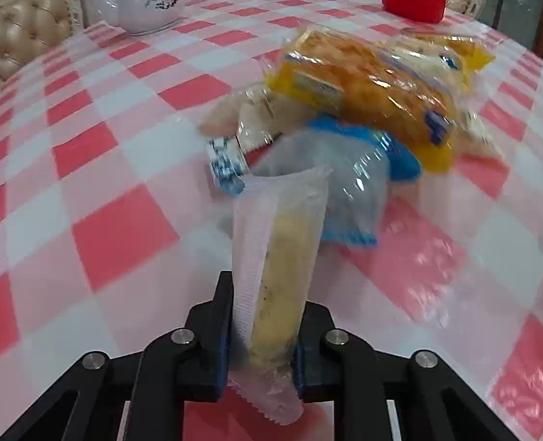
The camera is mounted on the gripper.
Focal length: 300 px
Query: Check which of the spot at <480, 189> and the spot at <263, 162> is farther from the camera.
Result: the spot at <480, 189>
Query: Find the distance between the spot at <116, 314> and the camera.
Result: 122 mm
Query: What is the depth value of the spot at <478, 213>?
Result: 153 mm
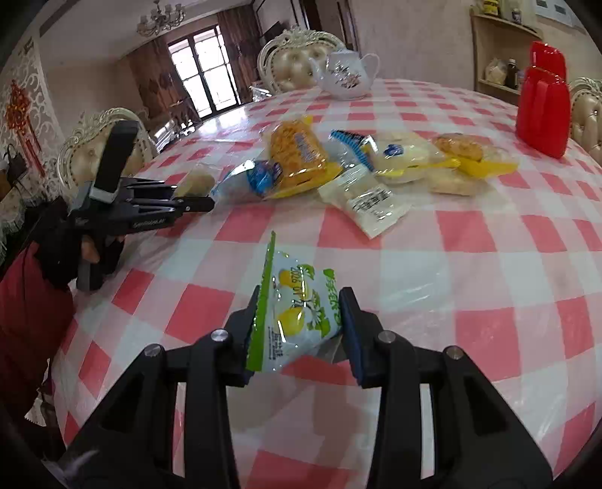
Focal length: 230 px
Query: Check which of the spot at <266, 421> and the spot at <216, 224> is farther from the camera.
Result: the spot at <216, 224>
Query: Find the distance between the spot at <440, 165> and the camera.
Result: 196 mm
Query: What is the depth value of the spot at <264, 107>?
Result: 651 mm
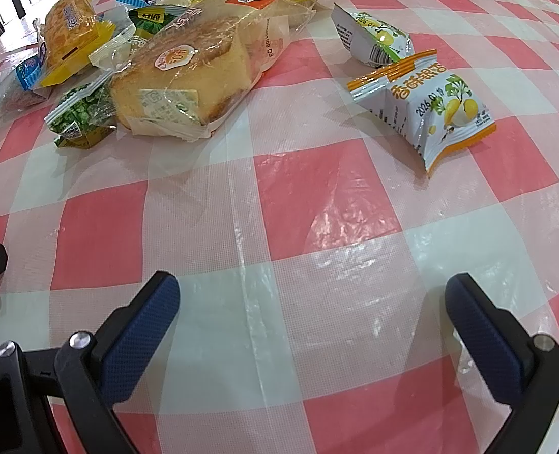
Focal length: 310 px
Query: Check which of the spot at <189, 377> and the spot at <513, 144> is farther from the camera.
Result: the spot at <513, 144>
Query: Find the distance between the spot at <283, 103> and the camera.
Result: 168 mm
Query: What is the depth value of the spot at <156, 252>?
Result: 129 mm
